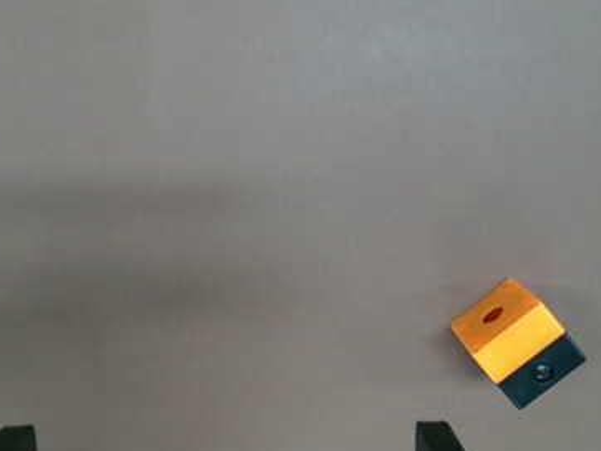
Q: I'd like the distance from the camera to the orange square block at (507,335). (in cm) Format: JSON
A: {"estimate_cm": 53.6}
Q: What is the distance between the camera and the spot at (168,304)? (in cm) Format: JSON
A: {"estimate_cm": 59.8}
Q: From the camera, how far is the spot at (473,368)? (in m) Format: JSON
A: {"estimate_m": 0.620}
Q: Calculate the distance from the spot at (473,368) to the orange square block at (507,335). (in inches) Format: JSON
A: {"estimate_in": 3.8}
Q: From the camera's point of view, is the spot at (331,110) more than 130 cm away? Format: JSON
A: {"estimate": false}
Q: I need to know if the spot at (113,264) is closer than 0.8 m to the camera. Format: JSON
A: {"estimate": true}
